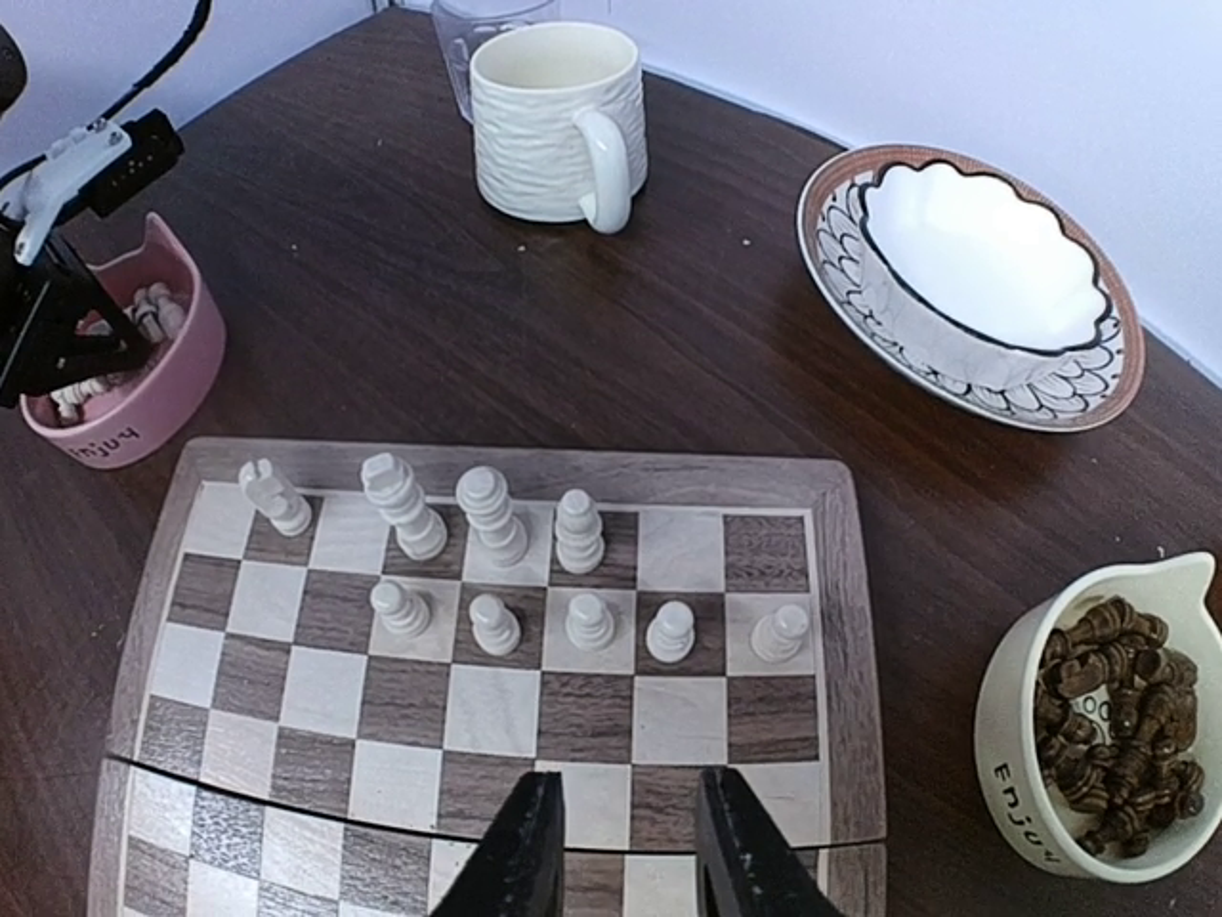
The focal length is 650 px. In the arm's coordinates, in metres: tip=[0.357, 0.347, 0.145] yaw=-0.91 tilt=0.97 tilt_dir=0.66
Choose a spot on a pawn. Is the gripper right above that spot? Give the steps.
Pawn: at (493, 625)
Going straight down, the gripper lands at: (631, 808)
Offset right in the image ≈ -0.043 m
Offset up in the image ≈ 0.057 m
Image right, in the arm's axes = (cos(yaw), sin(yaw)) = (cos(-0.91), sin(-0.91)) = (0.614, -0.790)
Image up, in the arm's axes = (-sin(yaw), cos(yaw)) = (0.790, 0.614)
Move = offset right * image right + offset up * image up = -0.043 * (0.614, -0.790) + 0.057 * (0.790, 0.614) = (0.019, 0.069) m
Goal = tip + move = (0.357, 0.347) + (0.019, 0.069) = (0.376, 0.416) m
Length of the move = sqrt(0.019^2 + 0.069^2) = 0.072 m
Lined up (within 0.02 m)? 0.072 >= 0.02, so no
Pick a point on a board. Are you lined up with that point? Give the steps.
Board: at (270, 696)
Going straight down, the gripper lands at: (631, 808)
Offset right in the image ≈ -0.127 m
Offset up in the image ≈ 0.029 m
Image right, in the arm's axes = (cos(yaw), sin(yaw)) = (cos(-0.91), sin(-0.91)) = (0.614, -0.790)
Image up, in the arm's axes = (-sin(yaw), cos(yaw)) = (0.790, 0.614)
Move = offset right * image right + offset up * image up = -0.127 * (0.614, -0.790) + 0.029 * (0.790, 0.614) = (-0.055, 0.118) m
Goal = tip + move = (0.357, 0.347) + (-0.055, 0.118) = (0.302, 0.465) m
Length of the move = sqrt((-0.055)^2 + 0.118^2) = 0.130 m
Lined up (within 0.02 m)? 0.130 >= 0.02, so no
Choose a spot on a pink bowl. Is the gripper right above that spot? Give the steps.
Pink bowl: at (134, 419)
Going straight down, the gripper lands at: (631, 808)
Offset right in the image ≈ -0.234 m
Offset up in the image ≈ 0.147 m
Image right, in the arm's axes = (cos(yaw), sin(yaw)) = (cos(-0.91), sin(-0.91)) = (0.614, -0.790)
Image up, in the arm's axes = (-sin(yaw), cos(yaw)) = (0.790, 0.614)
Move = offset right * image right + offset up * image up = -0.234 * (0.614, -0.790) + 0.147 * (0.790, 0.614) = (-0.028, 0.275) m
Goal = tip + move = (0.357, 0.347) + (-0.028, 0.275) = (0.329, 0.622) m
Length of the move = sqrt((-0.028)^2 + 0.275^2) = 0.276 m
Lined up (within 0.02 m)? 0.276 >= 0.02, so no
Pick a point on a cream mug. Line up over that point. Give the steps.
Cream mug: at (558, 100)
Going straight down, the gripper lands at: (631, 808)
Offset right in the image ≈ -0.028 m
Offset up in the image ≈ 0.289 m
Image right, in the arm's axes = (cos(yaw), sin(yaw)) = (cos(-0.91), sin(-0.91)) = (0.614, -0.790)
Image up, in the arm's axes = (-sin(yaw), cos(yaw)) = (0.790, 0.614)
Move = offset right * image right + offset up * image up = -0.028 * (0.614, -0.790) + 0.289 * (0.790, 0.614) = (0.211, 0.200) m
Goal = tip + move = (0.357, 0.347) + (0.211, 0.200) = (0.568, 0.547) m
Length of the move = sqrt(0.211^2 + 0.200^2) = 0.291 m
Lined up to begin with (within 0.02 m)? 0.291 >= 0.02, so no
